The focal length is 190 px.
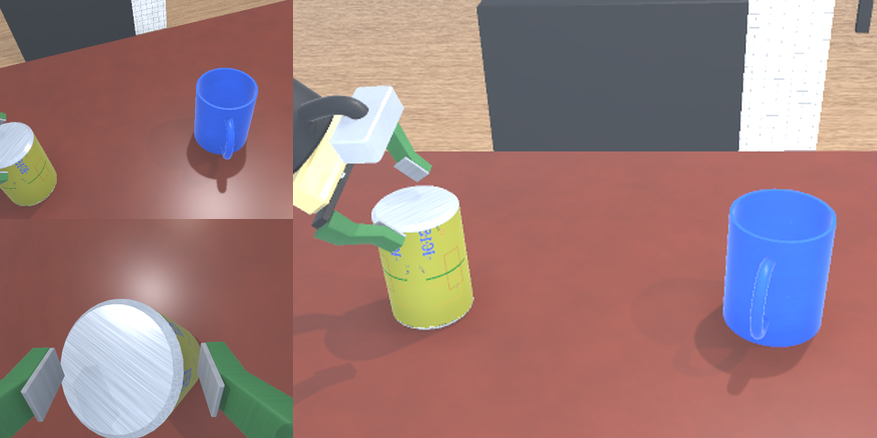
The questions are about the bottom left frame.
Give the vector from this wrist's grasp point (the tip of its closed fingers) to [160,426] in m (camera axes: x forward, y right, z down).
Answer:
(0.105, 0.022, 0.085)

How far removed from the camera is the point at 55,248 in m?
0.277

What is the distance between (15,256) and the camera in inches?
12.09

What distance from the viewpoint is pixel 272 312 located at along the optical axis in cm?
17.2

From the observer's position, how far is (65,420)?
238mm

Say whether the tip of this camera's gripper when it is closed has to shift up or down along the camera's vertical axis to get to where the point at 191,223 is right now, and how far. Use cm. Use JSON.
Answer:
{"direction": "up", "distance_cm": 12.9}

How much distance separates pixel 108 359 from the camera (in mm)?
101

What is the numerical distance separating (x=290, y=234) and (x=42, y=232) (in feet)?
1.030

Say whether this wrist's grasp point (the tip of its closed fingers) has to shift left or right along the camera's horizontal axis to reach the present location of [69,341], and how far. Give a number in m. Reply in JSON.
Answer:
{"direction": "left", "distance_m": 0.036}

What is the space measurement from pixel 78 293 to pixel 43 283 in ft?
0.224

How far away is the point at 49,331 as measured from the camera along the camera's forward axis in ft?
0.866

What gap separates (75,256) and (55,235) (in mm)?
53

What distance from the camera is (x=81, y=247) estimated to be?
0.260 metres

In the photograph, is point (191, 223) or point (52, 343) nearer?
point (191, 223)

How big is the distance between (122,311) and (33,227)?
0.296m

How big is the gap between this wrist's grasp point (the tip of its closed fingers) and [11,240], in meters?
0.346

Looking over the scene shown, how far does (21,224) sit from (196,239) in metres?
0.284

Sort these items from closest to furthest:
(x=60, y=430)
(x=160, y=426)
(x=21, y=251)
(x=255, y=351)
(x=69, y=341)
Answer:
1. (x=69, y=341)
2. (x=255, y=351)
3. (x=160, y=426)
4. (x=60, y=430)
5. (x=21, y=251)

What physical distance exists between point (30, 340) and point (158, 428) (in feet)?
0.696

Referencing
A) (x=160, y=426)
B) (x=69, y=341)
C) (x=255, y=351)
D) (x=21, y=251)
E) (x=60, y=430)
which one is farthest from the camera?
(x=21, y=251)

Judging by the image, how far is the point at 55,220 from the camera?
0.930 ft

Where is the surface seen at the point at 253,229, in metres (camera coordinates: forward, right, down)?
(0.185, 0.102, -0.095)

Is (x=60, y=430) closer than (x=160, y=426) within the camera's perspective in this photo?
No

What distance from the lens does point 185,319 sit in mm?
199

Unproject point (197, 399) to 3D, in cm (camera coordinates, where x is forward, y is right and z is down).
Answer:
(18.6, 4.9, 6.8)

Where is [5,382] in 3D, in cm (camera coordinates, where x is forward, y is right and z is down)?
(7.0, -5.1, 1.9)

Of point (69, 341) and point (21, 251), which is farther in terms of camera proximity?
point (21, 251)
